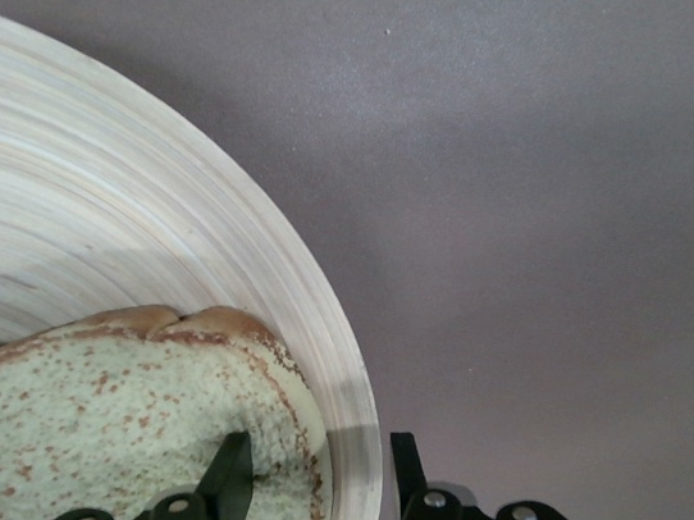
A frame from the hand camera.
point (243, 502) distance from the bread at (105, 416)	1.9 inches.
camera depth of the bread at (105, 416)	5.7 inches.
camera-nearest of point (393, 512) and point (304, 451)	Point (304, 451).
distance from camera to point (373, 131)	7.5 inches.
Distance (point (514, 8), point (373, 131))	2.9 inches.
